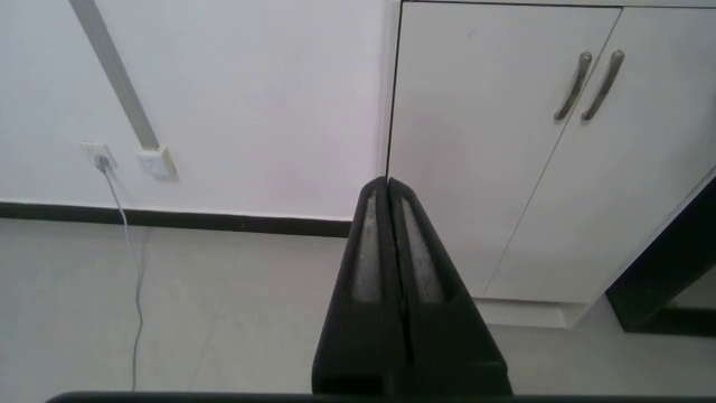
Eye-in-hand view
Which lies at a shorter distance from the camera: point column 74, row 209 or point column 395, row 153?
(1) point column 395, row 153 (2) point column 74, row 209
1
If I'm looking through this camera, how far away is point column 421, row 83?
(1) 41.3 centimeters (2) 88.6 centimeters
1
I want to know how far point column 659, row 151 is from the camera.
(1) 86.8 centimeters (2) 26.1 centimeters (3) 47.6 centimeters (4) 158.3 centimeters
3
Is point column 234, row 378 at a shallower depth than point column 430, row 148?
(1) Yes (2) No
2
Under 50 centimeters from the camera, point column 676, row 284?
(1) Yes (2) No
2
